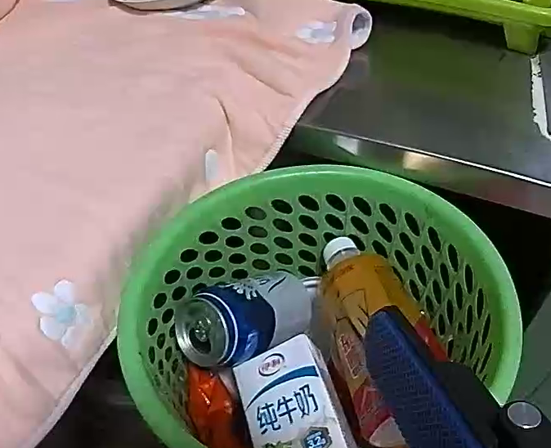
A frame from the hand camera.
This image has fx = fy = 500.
Q1. Where in the image do you see an orange wrapper, and how far from the camera (in inches)?
A1. x=211, y=405, 15 inches

Q2. Tell me the distance from the camera to the yellow tea bottle. Use inches. A rough figure will do. Number only.
A2. 15

